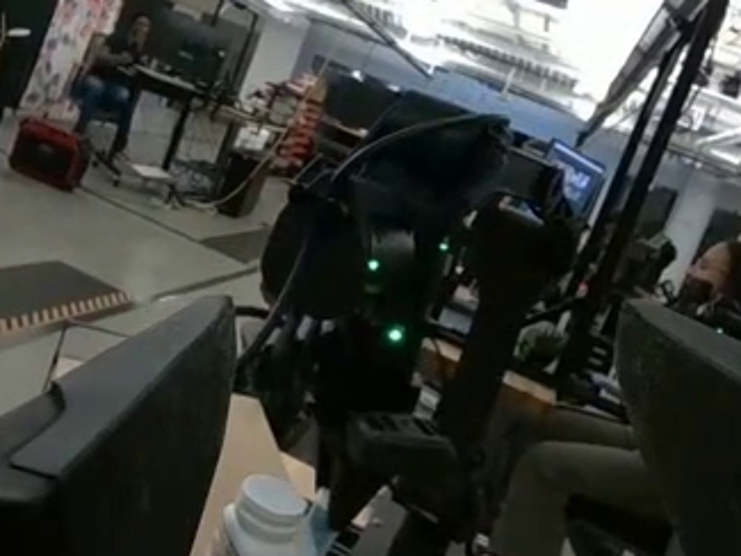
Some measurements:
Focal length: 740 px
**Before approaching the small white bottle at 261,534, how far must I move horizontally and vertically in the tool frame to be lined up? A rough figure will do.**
To line the gripper up with the small white bottle at 261,534 in its own frame, it should move 73 millimetres to the left and 253 millimetres down.

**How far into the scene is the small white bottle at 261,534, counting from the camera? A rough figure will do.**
The depth of the small white bottle at 261,534 is 406 millimetres.

